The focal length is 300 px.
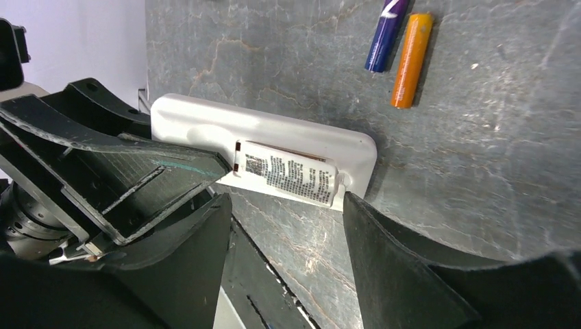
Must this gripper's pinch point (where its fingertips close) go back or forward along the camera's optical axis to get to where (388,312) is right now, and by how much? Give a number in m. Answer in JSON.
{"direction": "back", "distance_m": 0.067}

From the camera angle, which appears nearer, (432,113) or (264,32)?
(432,113)

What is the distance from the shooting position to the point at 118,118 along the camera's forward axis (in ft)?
0.637

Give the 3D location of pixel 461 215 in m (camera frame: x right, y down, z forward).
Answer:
(0.082, 0.024, 0.140)

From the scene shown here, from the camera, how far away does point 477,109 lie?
128 mm

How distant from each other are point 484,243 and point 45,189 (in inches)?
9.24

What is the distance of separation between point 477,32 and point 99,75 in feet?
1.991

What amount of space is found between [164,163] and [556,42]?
0.183 meters

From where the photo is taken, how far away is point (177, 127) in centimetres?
16.7

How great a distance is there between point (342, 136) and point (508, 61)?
0.256ft

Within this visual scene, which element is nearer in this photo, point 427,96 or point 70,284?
point 70,284

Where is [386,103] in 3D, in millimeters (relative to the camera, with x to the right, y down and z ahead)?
(53, -34, 162)

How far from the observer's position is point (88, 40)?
0.499 metres

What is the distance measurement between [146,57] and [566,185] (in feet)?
1.876

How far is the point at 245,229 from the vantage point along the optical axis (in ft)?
1.055

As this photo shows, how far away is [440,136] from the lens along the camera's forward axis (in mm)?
142

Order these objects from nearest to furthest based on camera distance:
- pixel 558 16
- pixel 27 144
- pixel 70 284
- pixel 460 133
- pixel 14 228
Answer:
pixel 70 284 → pixel 558 16 → pixel 460 133 → pixel 27 144 → pixel 14 228

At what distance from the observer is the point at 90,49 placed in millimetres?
509

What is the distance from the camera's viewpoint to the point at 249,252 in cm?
32.1

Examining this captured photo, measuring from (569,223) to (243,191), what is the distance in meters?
0.253

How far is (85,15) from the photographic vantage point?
481 mm

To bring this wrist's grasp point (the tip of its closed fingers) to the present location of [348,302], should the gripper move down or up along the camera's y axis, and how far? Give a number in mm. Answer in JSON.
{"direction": "down", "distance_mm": 82}

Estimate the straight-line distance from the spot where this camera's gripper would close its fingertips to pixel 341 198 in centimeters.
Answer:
3.8

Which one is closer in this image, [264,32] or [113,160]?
[113,160]

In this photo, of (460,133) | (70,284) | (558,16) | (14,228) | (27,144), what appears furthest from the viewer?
(14,228)

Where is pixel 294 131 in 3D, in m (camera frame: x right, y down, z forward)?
(0.003, -0.018, 0.162)

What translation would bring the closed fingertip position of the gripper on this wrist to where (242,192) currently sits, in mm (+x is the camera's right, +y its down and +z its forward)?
(-47, 11, 162)
